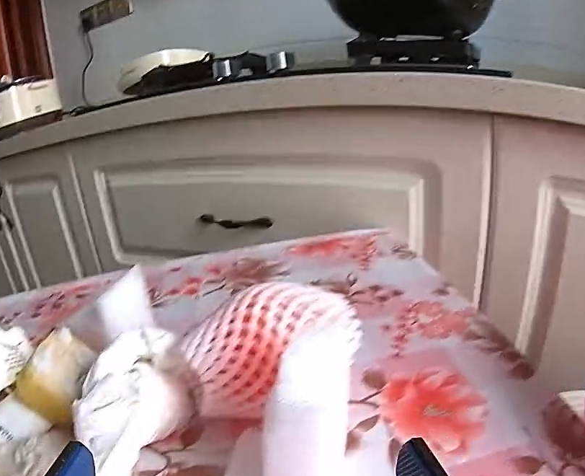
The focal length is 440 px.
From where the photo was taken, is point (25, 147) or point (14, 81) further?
point (14, 81)

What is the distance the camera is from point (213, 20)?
45.82 inches

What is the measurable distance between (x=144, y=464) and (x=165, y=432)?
0.025 metres

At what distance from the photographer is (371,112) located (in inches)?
20.58

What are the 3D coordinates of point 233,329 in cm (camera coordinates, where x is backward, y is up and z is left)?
(-23.8, -5.0, 3.2)

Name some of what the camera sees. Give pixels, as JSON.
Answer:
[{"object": "fruit net", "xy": [266, 347]}]

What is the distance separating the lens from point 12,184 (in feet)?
3.062

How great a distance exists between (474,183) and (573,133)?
0.141 metres

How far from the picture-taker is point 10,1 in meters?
1.348

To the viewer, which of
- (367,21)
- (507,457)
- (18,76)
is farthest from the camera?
(18,76)

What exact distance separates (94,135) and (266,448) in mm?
721

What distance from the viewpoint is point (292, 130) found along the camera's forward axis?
58.1 cm

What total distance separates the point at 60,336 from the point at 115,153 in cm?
52.6

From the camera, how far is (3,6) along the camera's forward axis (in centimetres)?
132.9

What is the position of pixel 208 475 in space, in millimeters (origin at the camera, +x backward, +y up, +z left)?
(-223, -134, 47)

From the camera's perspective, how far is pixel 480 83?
1.418 ft

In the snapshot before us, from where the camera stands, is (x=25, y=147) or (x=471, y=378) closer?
(x=471, y=378)

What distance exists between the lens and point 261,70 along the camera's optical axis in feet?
3.155
